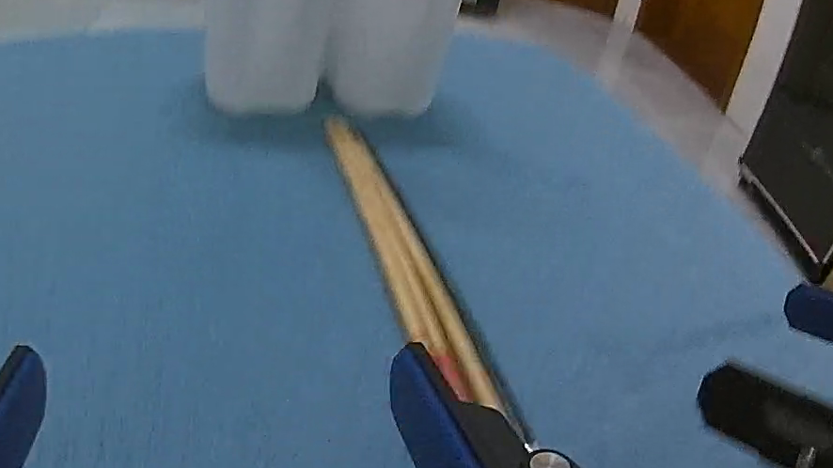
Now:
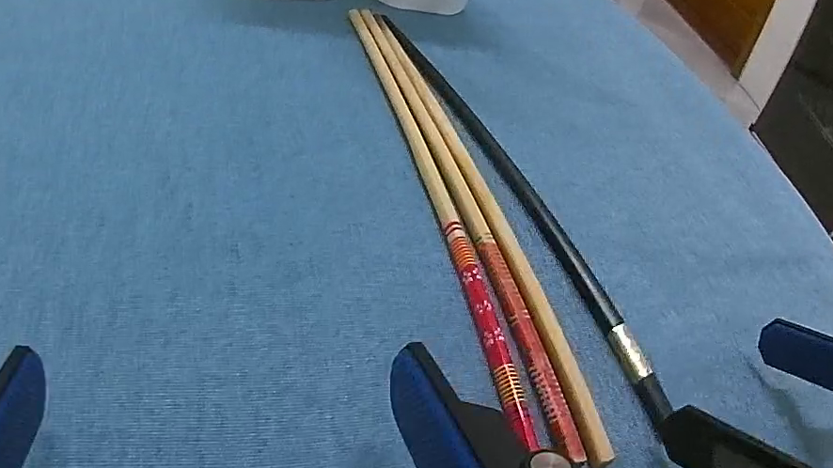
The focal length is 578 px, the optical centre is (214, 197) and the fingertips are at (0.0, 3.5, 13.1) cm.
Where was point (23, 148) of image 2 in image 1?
[15, 254]
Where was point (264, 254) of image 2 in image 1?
[237, 369]
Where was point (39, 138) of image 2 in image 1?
[30, 247]
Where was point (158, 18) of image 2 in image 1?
[138, 138]
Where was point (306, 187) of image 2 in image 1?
[278, 306]
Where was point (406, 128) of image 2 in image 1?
[375, 244]
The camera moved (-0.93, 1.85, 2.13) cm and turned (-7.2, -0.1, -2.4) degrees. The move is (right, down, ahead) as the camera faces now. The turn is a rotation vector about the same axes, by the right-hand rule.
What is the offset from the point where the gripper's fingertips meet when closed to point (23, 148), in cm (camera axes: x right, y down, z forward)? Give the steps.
Same point in image 1: (15, 254)
Lens distortion: too large to triangulate
Depth ≈ 19.8 cm
Right of the camera ≈ -6.8 cm
Down from the camera ≈ -1.7 cm
Offset = (right, down, depth) - fingertips = (-6.8, -1.7, 19.8) - (0.0, 3.5, 13.1) = (-6.8, -5.2, 6.7) cm
Would closing now pinch that exact spot? no
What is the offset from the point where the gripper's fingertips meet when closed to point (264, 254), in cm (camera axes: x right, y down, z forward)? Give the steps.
Same point in image 1: (237, 369)
Lens distortion: too large to triangulate
Depth ≈ 17.3 cm
Right of the camera = (x - centre x) * depth / focal length = (264 - 214) * 17.3 / 578 = 1.5 cm
Down from the camera = (y - centre y) * depth / focal length = (254 - 197) * 17.3 / 578 = 1.7 cm
Offset = (right, down, depth) - fingertips = (1.5, 1.7, 17.3) - (0.0, 3.5, 13.1) = (1.5, -1.8, 4.2) cm
Would closing now pinch that exact spot? no
